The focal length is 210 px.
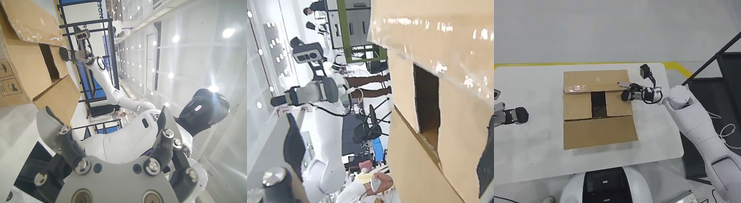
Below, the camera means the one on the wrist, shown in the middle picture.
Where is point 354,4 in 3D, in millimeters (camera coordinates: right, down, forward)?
(-141, -795, 1779)

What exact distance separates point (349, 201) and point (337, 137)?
64.5 cm

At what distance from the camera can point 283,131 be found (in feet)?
0.357

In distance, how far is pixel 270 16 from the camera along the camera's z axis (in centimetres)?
649.0

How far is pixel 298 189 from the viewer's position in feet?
0.271

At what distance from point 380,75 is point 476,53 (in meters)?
3.310

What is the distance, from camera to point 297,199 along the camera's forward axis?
0.078 meters

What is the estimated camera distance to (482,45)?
0.096m

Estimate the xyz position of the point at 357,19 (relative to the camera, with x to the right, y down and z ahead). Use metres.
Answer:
(-0.121, -0.699, 1.856)

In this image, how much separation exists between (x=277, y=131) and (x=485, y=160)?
0.325 feet

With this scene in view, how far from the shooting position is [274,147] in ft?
0.333

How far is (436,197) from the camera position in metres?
0.230

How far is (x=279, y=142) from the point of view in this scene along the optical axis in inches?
4.07

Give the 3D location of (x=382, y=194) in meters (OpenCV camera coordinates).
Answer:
(0.059, 0.532, 1.192)

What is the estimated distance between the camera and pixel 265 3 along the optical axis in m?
6.403
